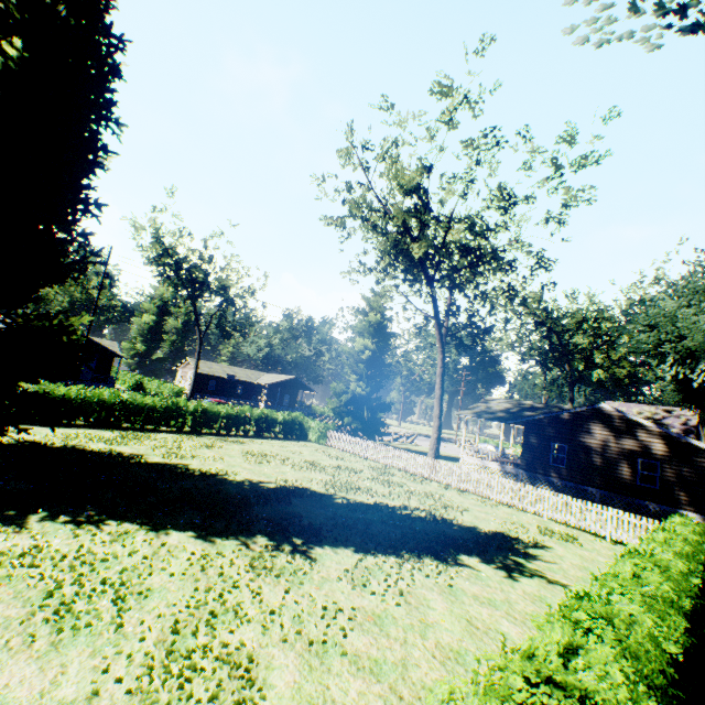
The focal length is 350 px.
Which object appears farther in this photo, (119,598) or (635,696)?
(119,598)

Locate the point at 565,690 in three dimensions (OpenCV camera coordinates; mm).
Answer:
(2188, 3466, 3619)

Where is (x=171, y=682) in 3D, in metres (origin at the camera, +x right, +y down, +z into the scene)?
(-2.38, 4.33, 4.62)

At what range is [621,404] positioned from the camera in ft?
192

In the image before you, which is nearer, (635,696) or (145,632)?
(635,696)

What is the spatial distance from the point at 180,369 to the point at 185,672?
6665 centimetres

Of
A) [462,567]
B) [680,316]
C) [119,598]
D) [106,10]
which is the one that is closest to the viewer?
[119,598]

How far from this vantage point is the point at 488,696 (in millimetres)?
3051

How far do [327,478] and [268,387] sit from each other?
50620 millimetres

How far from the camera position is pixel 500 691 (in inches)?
123

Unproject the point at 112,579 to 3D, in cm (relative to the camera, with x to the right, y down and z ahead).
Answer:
(-450, 428, 662)

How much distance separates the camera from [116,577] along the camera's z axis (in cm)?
671

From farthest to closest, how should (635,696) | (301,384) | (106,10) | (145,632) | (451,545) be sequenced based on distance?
(301,384)
(106,10)
(451,545)
(145,632)
(635,696)

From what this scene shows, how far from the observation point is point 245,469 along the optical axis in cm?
1675

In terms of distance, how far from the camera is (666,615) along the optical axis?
5238 millimetres

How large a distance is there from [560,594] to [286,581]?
7.20 metres

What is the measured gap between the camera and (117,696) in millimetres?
4332

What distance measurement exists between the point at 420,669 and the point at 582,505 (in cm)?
1407

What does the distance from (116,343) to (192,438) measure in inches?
1490

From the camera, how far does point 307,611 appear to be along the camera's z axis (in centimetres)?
662

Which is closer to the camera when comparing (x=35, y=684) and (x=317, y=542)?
(x=35, y=684)

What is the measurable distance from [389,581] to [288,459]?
13322 mm

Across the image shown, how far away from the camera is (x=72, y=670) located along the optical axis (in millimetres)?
4590
